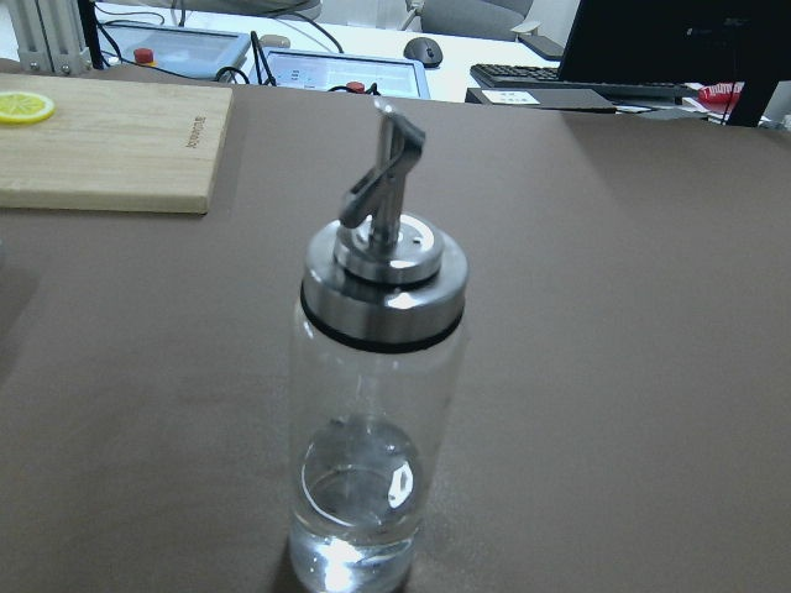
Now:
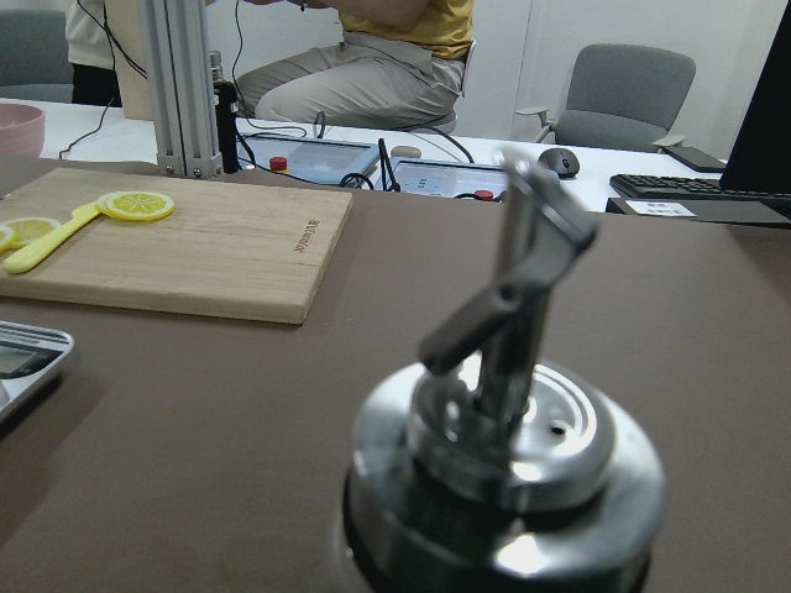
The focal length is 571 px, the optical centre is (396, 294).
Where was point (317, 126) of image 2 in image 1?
[175, 11]
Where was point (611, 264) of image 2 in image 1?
[467, 149]
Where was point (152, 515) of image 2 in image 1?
[114, 368]
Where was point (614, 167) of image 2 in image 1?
[474, 56]
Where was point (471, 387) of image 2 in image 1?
[362, 235]
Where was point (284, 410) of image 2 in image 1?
[206, 283]
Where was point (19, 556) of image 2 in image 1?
[9, 407]
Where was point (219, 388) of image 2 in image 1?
[144, 270]
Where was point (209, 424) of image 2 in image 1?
[143, 298]
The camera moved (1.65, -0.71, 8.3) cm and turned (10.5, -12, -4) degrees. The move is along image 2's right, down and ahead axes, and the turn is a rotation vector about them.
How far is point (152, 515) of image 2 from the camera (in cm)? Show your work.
Same point in image 1: (114, 368)
Lens distortion: small
Corrected for the turn = (114, 368) rotated by (-10.5, 12, 4) degrees = (236, 453)
Shift in x = 236 - 152 = 84 px
Pixels from centre = 236 - 396 = -160 px
Depth = (focal length · move right - pixels from centre · move ahead) / shift = (571 · 1.65 - (-160) · 8.3) / 84 = (942.15 - (-1328)) / 84 = 2270.15 / 84 = 27.0 cm
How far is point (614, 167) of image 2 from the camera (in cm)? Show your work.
Same point in image 1: (474, 56)
Lens distortion: small
Corrected for the turn = (474, 56) rotated by (-10.5, 12, 4) degrees = (606, 172)
Shift in x = 606 - 614 = -8 px, too small to triangulate
Depth ≈ 115.8 cm
